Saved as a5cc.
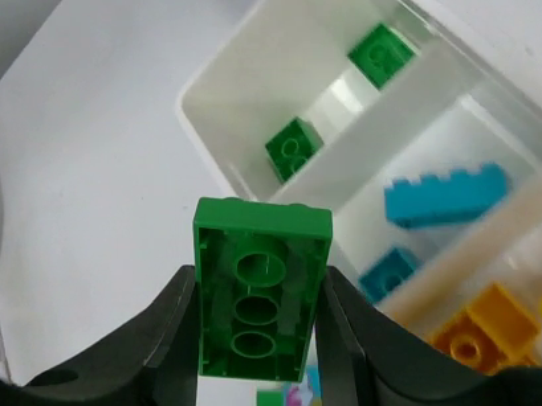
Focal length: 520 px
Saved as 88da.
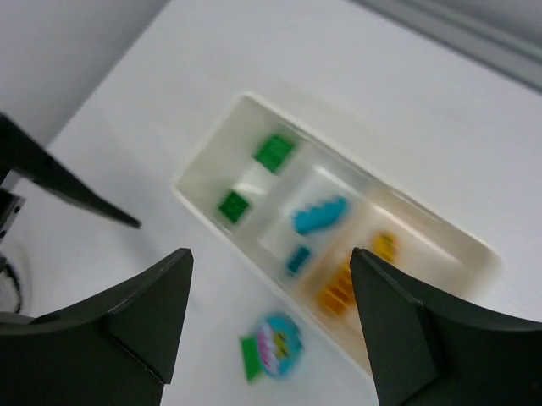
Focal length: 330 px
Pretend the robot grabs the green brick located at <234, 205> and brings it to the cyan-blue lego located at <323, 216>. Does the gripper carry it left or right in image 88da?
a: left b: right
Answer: b
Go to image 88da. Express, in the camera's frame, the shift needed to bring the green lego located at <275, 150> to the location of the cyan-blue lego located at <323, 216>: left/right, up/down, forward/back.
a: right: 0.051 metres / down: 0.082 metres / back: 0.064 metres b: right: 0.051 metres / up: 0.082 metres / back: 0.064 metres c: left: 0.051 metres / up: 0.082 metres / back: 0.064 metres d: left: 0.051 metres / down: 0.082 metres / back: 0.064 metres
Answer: a
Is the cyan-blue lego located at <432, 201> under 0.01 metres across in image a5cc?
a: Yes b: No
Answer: b
